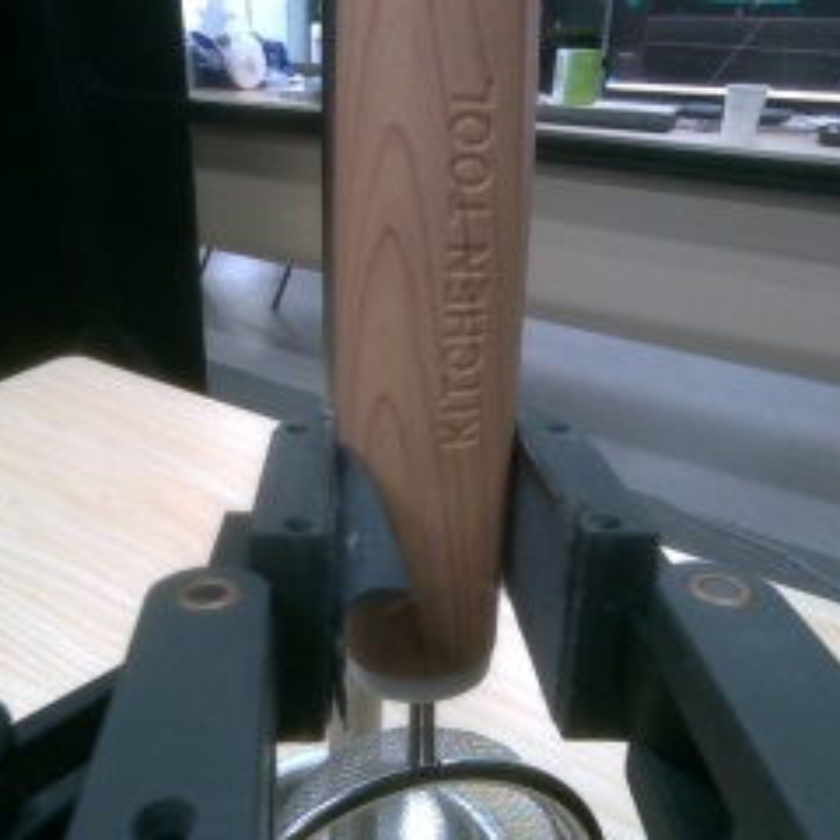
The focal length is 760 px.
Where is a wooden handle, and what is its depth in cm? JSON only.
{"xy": [432, 57], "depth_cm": 7.7}
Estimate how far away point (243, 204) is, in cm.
180.9
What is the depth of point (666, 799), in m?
0.069
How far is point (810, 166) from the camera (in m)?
1.123
